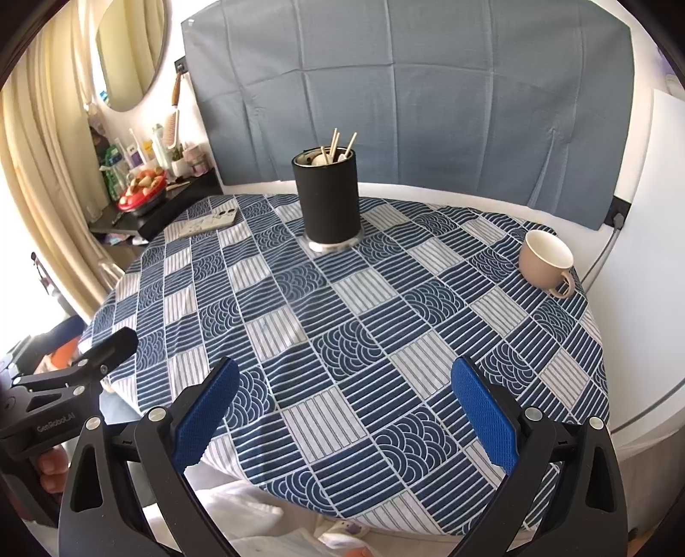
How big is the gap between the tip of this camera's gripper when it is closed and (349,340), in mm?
214

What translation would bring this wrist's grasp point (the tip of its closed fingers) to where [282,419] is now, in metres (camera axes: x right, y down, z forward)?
(-0.069, 0.118, 0.142)

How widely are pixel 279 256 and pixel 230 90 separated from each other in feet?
1.690

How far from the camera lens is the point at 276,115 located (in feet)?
1.826

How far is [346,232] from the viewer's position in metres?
0.458

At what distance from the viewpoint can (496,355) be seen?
0.294 meters

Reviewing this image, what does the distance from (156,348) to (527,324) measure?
1.919 ft

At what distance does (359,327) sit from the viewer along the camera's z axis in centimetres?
35.1

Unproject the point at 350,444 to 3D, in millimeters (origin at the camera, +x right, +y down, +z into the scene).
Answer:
(10, 170, 246)

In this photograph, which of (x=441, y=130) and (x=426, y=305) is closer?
(x=426, y=305)

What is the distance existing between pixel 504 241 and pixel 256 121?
2.199ft

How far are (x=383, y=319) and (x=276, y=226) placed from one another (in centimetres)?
32.2

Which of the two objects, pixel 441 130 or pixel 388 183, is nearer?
pixel 441 130

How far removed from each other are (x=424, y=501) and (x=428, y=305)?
0.860 ft

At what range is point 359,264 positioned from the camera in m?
0.437

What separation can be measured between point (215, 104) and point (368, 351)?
76.0 cm

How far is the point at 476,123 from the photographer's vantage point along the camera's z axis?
42.7cm

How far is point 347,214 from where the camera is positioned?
1.426 feet

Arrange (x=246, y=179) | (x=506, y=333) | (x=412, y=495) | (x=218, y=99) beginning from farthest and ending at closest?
(x=246, y=179)
(x=218, y=99)
(x=506, y=333)
(x=412, y=495)

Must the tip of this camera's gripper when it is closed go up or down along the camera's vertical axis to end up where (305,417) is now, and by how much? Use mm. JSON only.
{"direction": "down", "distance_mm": 114}

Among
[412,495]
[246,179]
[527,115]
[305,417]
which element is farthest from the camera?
[246,179]

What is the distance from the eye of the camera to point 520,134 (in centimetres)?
39.9

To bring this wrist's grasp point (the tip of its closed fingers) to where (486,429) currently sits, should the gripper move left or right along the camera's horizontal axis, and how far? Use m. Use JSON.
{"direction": "right", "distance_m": 0.050}

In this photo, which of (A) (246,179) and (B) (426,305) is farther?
(A) (246,179)

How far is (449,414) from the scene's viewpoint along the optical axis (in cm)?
25.4

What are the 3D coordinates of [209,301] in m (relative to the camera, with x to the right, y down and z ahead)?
(-0.225, 0.029, 0.412)

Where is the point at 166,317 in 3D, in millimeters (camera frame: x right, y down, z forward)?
(-313, 59, 396)
